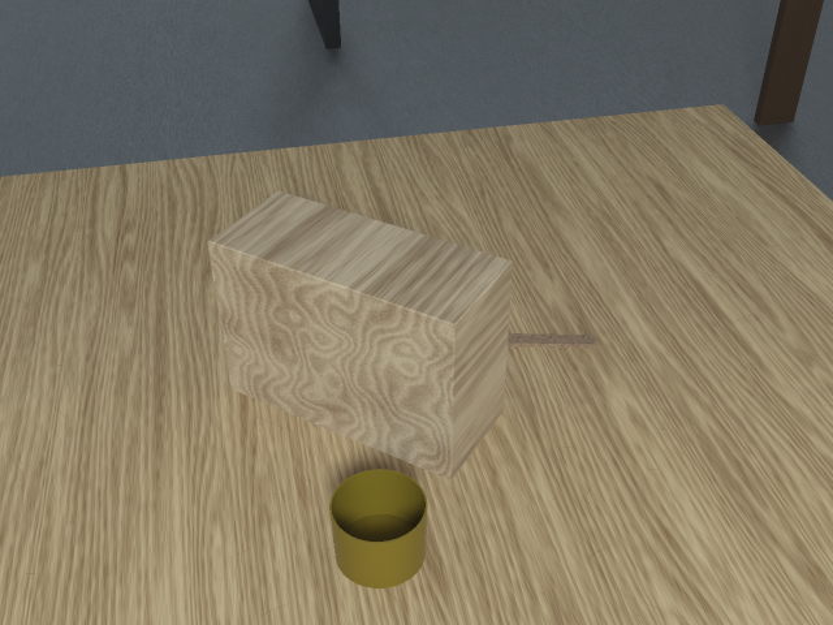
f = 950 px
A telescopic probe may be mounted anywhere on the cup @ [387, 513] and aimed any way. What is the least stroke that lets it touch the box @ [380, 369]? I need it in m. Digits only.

0.043

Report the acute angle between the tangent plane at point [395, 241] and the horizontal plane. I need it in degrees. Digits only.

0

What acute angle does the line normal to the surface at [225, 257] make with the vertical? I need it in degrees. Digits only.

90

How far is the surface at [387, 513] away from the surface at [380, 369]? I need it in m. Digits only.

0.090

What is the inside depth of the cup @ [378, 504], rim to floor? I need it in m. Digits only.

0.038

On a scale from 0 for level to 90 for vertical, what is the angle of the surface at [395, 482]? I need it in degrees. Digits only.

89

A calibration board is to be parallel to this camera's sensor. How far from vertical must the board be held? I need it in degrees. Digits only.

37

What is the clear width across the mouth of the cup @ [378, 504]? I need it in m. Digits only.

0.055

